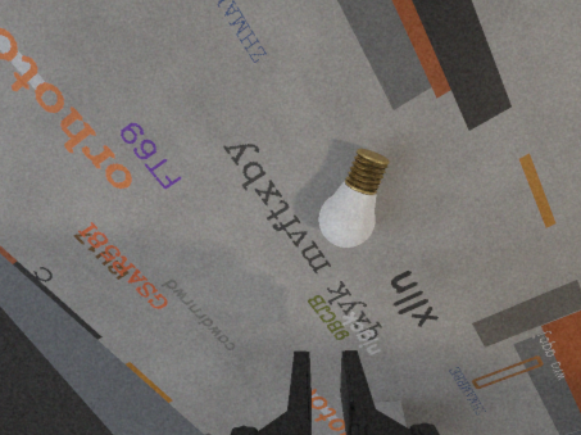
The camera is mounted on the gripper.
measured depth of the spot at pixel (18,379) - 1.558 m
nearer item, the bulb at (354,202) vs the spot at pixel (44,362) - the bulb at (354,202)
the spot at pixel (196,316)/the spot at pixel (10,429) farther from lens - the spot at pixel (10,429)
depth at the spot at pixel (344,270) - 0.182 m
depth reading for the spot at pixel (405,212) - 0.167 m
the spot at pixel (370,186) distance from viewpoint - 0.146 m
